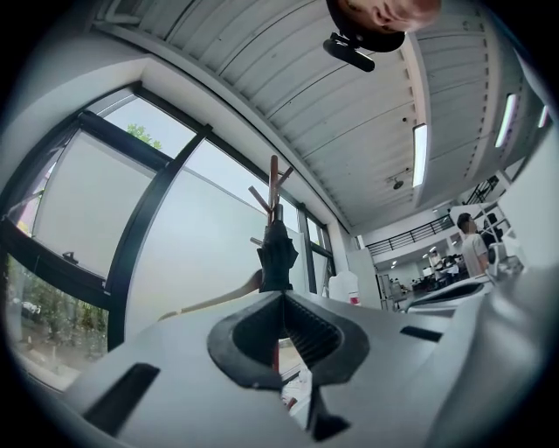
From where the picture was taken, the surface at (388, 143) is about 1.4 m away.
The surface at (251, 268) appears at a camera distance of 1.0 m.
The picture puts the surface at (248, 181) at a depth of 1.4 m.
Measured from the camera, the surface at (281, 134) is 1.4 m away.
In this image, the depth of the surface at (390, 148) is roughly 1.5 m.
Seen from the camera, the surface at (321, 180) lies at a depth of 2.1 m.
